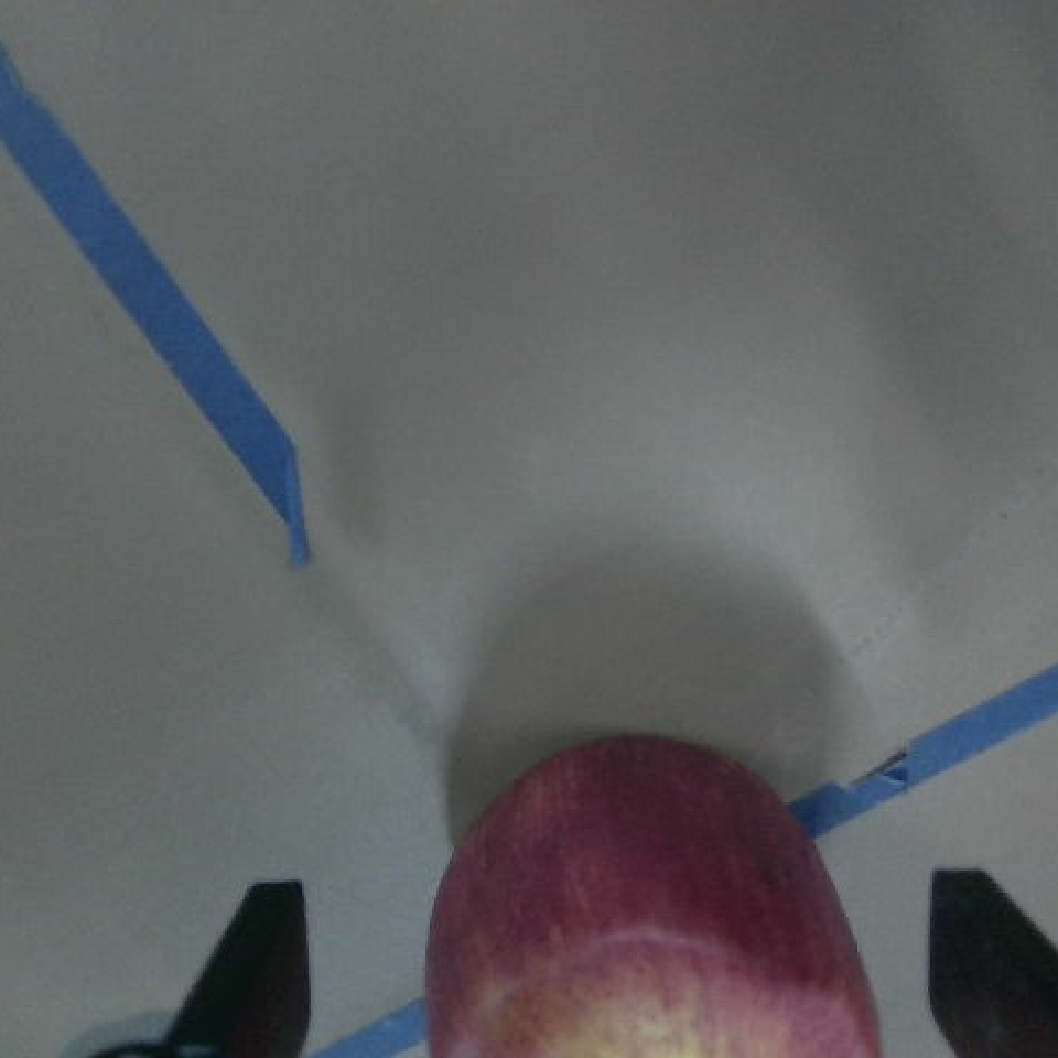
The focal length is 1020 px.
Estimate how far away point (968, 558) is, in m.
0.184
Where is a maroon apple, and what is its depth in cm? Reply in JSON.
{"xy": [635, 904], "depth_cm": 15.6}
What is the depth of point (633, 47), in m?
0.157
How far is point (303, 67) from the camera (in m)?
0.158
